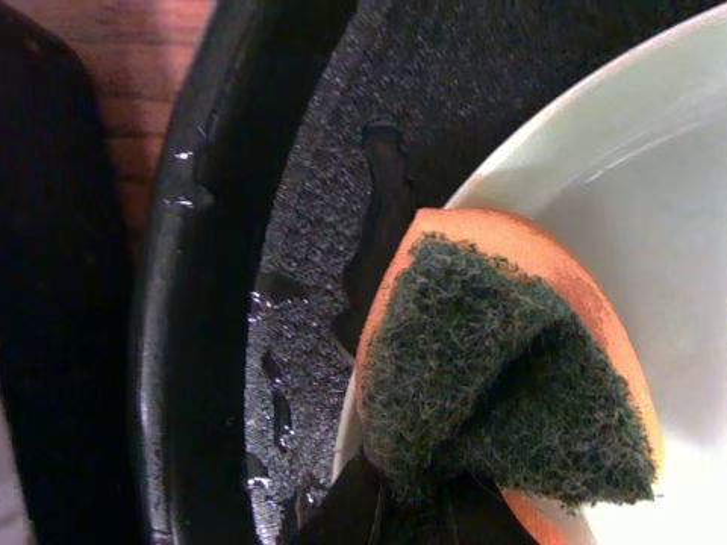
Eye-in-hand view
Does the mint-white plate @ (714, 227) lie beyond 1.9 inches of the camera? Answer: Yes
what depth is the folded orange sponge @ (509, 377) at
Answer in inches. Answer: 3.1 inches
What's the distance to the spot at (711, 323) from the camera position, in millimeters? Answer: 85 millimeters
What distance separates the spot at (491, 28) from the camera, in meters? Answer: 0.091 meters
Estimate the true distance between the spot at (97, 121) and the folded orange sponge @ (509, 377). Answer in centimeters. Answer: 10.6 centimeters
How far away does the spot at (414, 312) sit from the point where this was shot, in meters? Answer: 0.074 meters
